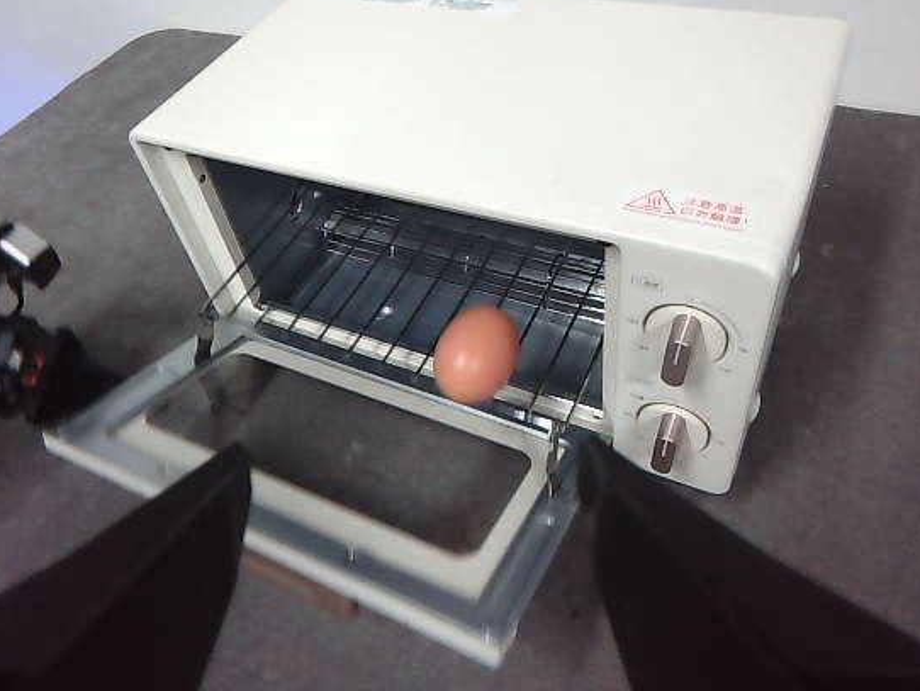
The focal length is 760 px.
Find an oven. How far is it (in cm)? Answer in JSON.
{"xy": [404, 157], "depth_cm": 39.1}
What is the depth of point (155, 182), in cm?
47.2
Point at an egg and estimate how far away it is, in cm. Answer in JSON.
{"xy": [476, 355], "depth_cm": 42.3}
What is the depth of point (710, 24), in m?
0.437
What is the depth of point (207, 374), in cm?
57.8
